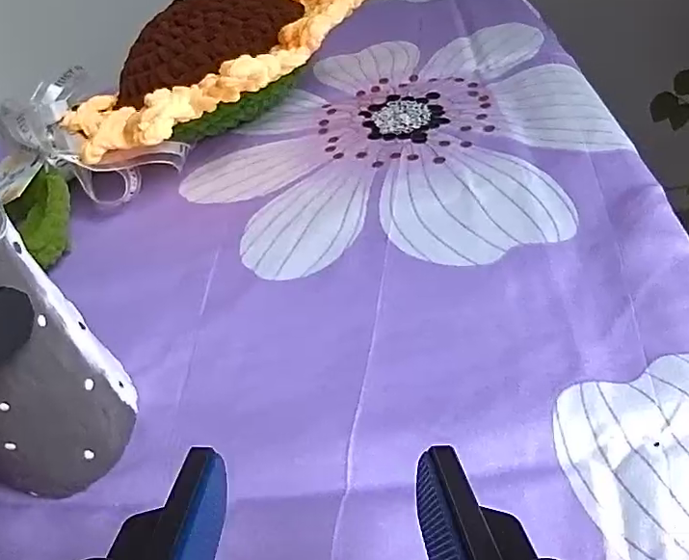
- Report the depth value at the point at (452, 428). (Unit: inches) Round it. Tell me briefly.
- 7 inches.
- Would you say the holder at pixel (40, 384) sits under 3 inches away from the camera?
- no
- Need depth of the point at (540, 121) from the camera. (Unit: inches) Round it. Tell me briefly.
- Its depth is about 11 inches.
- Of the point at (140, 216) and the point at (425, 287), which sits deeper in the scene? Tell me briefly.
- The farther one is the point at (140, 216).
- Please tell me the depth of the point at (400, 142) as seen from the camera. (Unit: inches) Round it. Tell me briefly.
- Roughly 12 inches from the viewpoint.
